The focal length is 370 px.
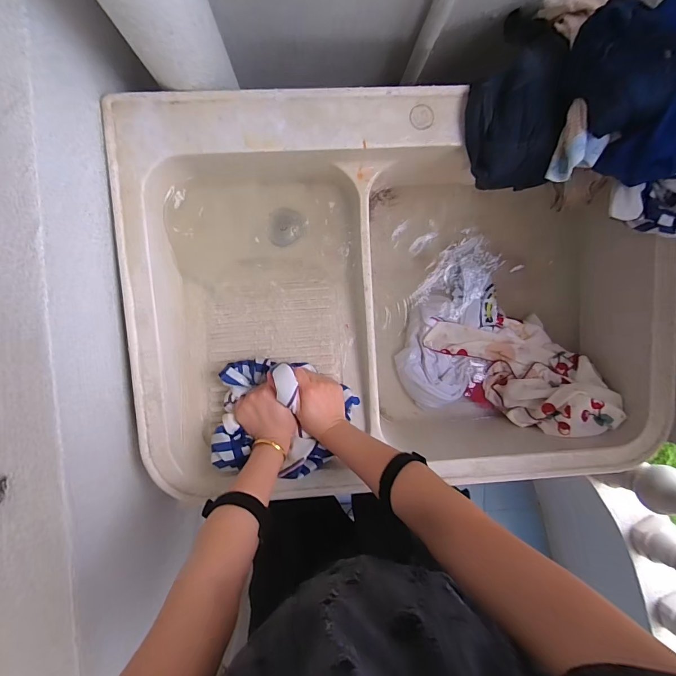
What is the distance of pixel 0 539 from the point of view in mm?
420

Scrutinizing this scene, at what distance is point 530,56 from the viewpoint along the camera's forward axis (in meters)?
0.496

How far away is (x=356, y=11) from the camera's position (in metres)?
0.551

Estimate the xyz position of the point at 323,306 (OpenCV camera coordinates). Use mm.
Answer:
(-25, -54, 649)

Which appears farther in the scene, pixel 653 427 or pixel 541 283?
pixel 541 283

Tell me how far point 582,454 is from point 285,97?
0.707 meters

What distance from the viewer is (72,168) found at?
453 mm

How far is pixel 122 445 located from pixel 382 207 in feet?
1.966

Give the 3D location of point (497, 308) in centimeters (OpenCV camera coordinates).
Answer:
(31.6, -5.7, 74.0)

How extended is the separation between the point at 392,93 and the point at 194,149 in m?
0.291

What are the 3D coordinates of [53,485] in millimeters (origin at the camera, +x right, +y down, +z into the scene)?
(-321, 166, 422)

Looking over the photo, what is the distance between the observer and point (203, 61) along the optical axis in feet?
1.558

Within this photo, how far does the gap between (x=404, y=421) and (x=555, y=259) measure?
43.7cm

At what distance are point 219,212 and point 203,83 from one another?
17.9cm

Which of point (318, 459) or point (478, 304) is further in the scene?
point (478, 304)

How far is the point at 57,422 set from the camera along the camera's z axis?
416mm

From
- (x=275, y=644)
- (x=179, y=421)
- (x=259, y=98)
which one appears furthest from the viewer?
(x=179, y=421)

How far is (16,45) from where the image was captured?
0.383 meters

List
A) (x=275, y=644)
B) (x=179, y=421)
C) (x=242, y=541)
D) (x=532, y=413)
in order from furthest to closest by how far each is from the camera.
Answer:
(x=532, y=413) → (x=179, y=421) → (x=242, y=541) → (x=275, y=644)

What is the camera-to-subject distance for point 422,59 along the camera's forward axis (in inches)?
24.26

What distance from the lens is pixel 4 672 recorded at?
0.446 m

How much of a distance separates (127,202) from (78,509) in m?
0.403
